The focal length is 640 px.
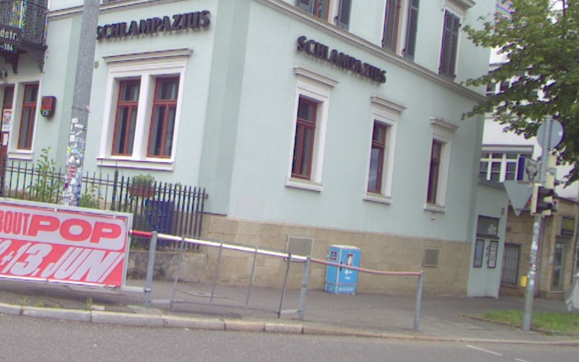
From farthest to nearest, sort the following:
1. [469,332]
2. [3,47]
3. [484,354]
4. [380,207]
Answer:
[380,207] → [469,332] → [484,354] → [3,47]

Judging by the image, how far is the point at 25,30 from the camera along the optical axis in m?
15.8

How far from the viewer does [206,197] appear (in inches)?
488

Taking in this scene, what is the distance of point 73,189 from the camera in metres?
10.1

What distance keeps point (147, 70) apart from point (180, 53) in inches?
40.5

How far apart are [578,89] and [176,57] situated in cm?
1019

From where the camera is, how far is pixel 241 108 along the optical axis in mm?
12851

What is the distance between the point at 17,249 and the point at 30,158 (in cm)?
877

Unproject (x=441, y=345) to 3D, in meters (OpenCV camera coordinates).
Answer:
(2.32, 2.46, 10.45)

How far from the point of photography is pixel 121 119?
14485mm

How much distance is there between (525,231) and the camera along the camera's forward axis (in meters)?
28.0

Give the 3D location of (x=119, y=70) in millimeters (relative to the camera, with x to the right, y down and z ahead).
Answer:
(-3850, -2411, 14202)

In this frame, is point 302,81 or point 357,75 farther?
point 357,75

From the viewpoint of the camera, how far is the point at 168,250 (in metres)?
12.1

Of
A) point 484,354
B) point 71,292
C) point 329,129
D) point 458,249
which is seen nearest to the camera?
point 71,292

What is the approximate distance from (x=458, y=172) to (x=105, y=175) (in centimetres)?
1105

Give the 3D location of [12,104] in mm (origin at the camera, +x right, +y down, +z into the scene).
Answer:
(-7590, -2036, 16747)

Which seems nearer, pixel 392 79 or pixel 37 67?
pixel 37 67

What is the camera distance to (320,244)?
14998 millimetres

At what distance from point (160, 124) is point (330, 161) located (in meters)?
4.03

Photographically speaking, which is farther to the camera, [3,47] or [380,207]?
[380,207]

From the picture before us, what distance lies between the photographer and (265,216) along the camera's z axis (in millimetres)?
13535

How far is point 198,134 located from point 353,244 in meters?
5.33
